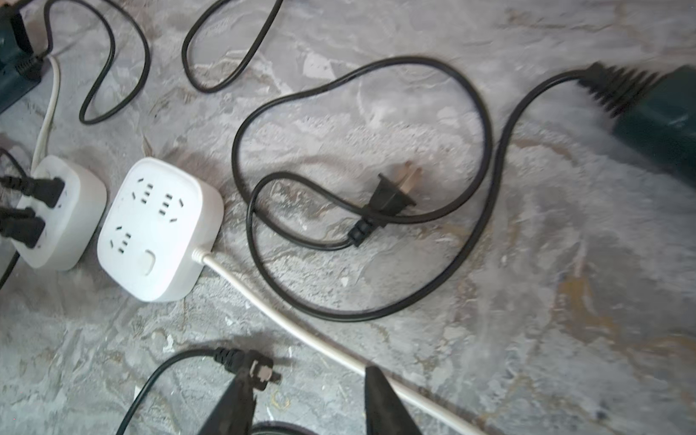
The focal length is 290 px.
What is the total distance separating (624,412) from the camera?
0.495ft

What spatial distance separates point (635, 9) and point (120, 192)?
1.234 ft

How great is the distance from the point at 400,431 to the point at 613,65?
0.22 m

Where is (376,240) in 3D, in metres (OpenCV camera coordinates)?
(0.018, 0.014, 0.196)

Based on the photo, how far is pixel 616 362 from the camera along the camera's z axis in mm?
156

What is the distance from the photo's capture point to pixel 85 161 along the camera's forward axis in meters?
0.30

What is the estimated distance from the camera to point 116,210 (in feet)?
0.74

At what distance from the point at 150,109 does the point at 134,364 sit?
239 mm

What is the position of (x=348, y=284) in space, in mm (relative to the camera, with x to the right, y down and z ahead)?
(-2, 42, 194)

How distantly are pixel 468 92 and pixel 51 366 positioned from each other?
434 millimetres

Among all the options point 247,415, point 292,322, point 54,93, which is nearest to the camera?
point 247,415

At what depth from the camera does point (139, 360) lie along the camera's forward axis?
223 mm

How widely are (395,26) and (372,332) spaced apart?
210 millimetres

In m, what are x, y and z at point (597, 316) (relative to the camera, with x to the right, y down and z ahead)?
(0.123, 0.046, 0.161)

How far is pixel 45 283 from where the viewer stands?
0.899 ft

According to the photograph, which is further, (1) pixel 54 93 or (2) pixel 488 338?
(1) pixel 54 93

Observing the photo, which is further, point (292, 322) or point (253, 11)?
point (253, 11)

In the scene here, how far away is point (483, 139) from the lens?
0.19m

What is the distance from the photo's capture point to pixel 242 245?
221mm

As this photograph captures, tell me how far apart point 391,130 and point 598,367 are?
16.4 cm

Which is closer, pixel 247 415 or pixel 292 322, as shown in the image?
pixel 247 415

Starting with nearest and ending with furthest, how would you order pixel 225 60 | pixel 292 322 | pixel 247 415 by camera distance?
pixel 247 415
pixel 292 322
pixel 225 60

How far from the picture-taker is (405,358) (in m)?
0.18
